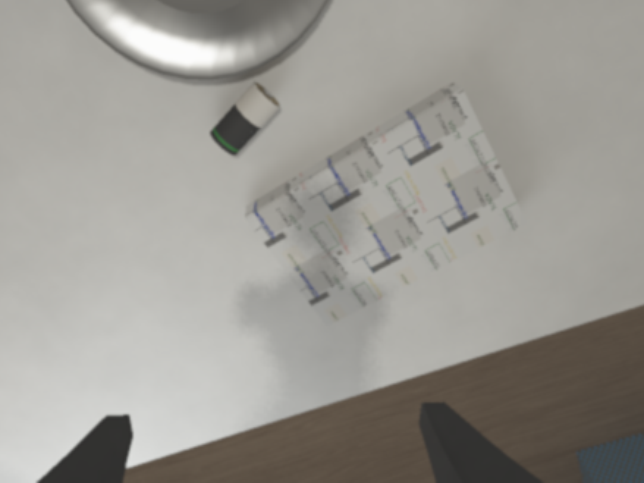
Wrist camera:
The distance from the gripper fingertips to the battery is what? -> roughly 10.8 in
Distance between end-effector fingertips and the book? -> approx 11.8 in
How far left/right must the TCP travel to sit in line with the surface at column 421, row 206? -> 4.7 in to the right, more or less.
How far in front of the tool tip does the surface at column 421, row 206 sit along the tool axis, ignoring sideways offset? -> Looks like 10.9 in.
